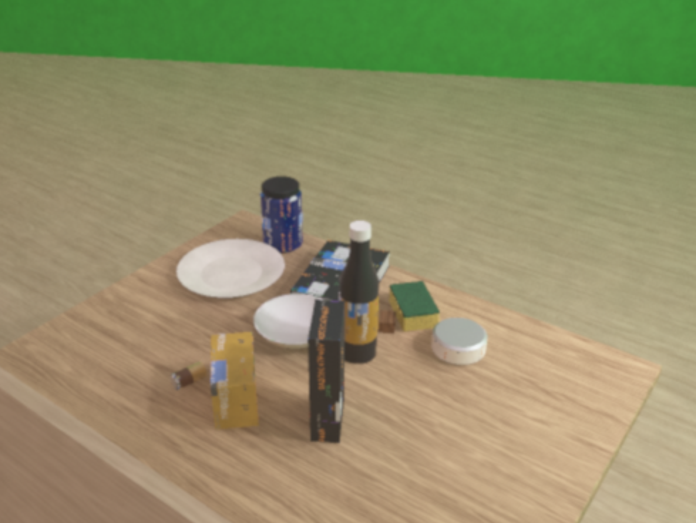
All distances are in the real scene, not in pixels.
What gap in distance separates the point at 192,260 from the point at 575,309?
1.37 meters

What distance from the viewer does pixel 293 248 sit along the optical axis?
4.687 feet

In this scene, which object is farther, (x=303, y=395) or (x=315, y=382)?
(x=303, y=395)

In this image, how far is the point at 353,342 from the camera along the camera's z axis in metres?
1.13

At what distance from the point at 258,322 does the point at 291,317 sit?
0.07 m

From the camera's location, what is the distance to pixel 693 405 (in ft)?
6.44

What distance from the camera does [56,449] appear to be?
0.77 m

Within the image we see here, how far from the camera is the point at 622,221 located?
2.79 meters

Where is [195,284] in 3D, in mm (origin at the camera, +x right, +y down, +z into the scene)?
(-274, 41, 1318)

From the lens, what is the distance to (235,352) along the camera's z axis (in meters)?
1.05

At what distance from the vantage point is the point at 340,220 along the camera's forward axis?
278.5 centimetres

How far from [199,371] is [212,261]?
338mm

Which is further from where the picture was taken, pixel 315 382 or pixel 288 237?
pixel 288 237

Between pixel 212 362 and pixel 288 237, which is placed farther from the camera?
pixel 288 237

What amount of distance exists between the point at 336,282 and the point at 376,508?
0.46 meters

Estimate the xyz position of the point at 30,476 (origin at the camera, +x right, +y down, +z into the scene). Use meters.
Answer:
(-0.378, 0.256, 0.864)

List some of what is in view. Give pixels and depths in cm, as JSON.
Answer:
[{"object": "sponge", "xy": [413, 305], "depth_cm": 123.0}, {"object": "can", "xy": [459, 341], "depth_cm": 115.2}, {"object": "jar", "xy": [282, 214], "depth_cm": 138.0}, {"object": "battery", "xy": [188, 375], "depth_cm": 109.5}]

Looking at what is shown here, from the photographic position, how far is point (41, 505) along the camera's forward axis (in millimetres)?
886
